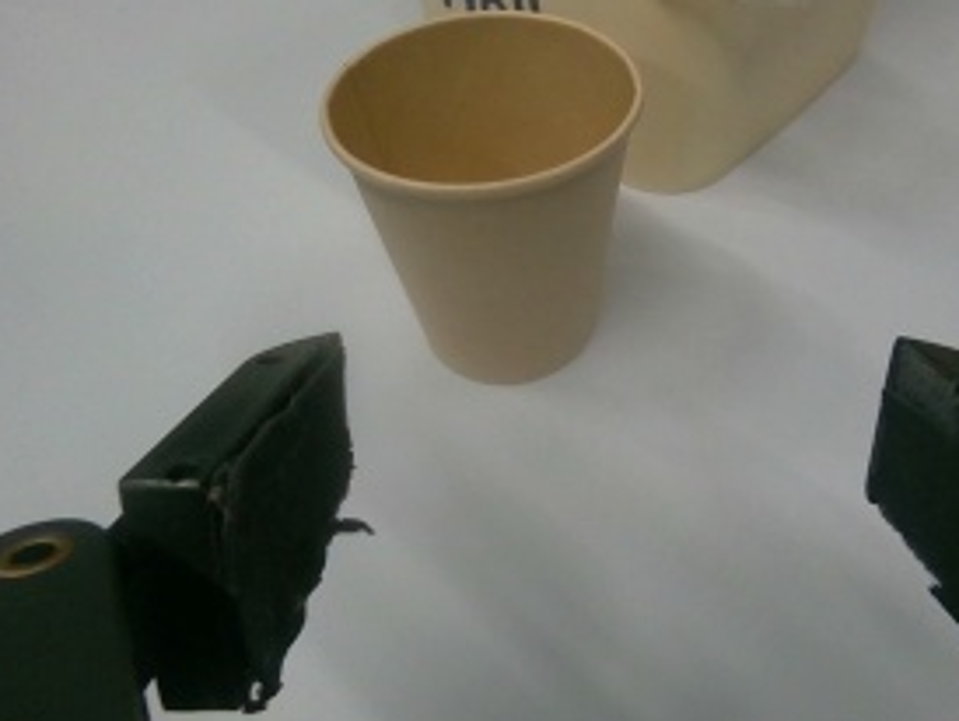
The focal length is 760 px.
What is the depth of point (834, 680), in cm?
16.9
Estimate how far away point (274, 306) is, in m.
0.25
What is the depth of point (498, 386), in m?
0.23
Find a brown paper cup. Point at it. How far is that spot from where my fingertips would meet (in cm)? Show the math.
Where the fingertips would meet: pixel (594, 393), depth ≈ 11.2 cm
Brown paper cup: pixel (481, 110), depth ≈ 21.7 cm
Forward = object depth - fingertip depth = 21.7 - 11.2 = 10.5 cm
Right of the fingertips ≈ -2.4 cm
Down from the fingertips ≈ -7.5 cm
Distance = √(forward² + right² + down²) = √(10.5² + (-2.4)² + (-7.5)²) = 13.1 cm
